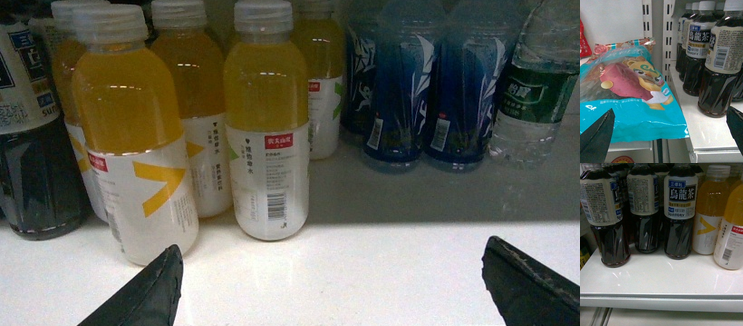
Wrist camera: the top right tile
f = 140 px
From where the picture was taken, the teal snack bag at 613,102 is about 19.2 cm away.
From the teal snack bag at 613,102 to point 733,50 it is 20.1 cm.
The depth of point 722,19 is 23.2 cm.
From the lens, point 696,73 is about 33.1 cm away.
Point 615,9 appears at a camera distance of 43.0 cm.
Looking through the camera, point 733,50 is about 22.2 cm away.
